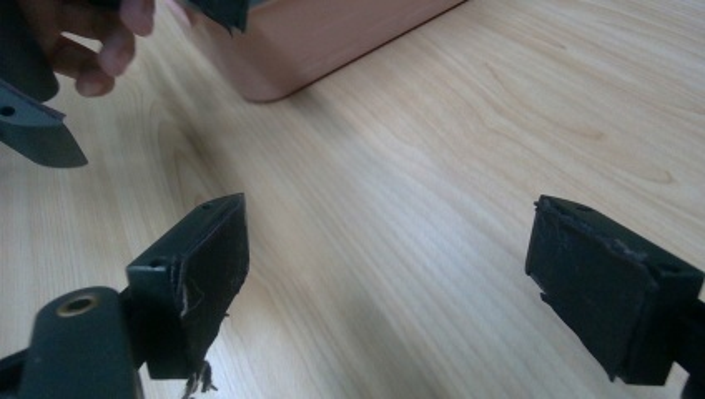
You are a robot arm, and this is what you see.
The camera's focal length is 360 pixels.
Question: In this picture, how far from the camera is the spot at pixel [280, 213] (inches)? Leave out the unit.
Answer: 8.3

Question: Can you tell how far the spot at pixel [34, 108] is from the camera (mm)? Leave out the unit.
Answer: 95

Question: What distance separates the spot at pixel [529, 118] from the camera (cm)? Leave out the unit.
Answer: 23.4

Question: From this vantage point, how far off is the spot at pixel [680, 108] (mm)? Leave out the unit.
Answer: 225

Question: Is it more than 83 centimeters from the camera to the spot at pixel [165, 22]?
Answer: nope

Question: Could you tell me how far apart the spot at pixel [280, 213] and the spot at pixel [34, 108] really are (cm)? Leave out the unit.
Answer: 12.8

